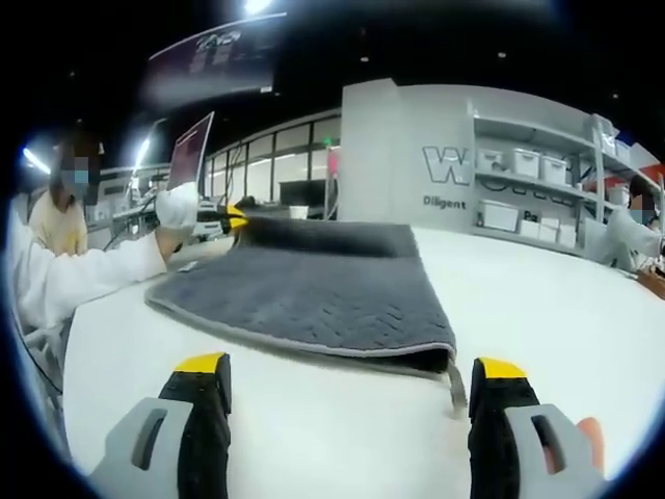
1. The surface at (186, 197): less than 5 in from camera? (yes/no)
no
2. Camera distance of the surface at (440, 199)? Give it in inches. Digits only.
95.4
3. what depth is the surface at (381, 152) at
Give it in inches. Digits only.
99.0
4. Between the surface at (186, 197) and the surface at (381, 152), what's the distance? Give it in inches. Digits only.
105.4
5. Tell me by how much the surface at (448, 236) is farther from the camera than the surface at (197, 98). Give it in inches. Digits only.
15.8
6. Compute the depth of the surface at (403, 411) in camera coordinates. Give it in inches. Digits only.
4.2
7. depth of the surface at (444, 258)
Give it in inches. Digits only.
18.3
